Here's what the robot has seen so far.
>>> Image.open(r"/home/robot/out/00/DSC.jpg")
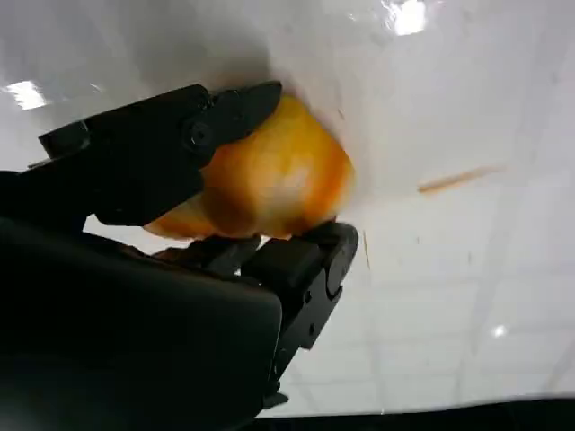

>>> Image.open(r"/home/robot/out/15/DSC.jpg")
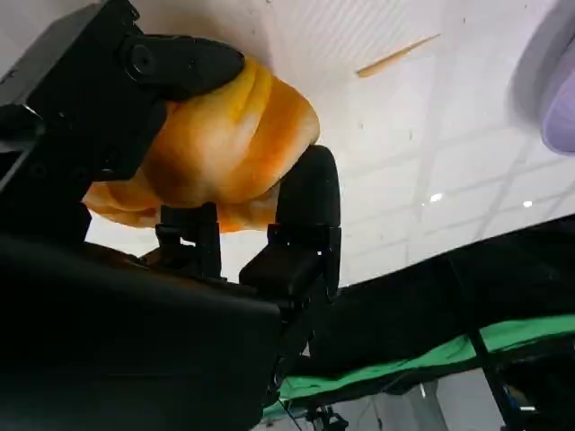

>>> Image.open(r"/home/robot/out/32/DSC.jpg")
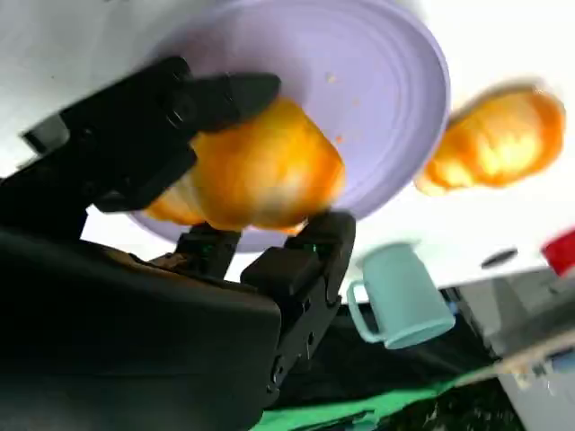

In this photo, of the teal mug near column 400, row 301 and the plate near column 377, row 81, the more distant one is the teal mug.
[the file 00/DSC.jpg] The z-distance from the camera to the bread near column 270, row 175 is 11.8 cm.
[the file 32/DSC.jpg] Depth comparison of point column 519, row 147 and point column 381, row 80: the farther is point column 519, row 147.
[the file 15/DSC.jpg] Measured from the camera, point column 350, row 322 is 77.9 cm away.
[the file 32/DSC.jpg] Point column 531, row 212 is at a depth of 42.4 cm.
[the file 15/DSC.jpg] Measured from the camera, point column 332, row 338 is 77.4 cm away.
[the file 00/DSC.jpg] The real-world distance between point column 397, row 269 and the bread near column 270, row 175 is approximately 15.1 cm.
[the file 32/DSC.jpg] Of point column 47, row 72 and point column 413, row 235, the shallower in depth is point column 47, row 72.
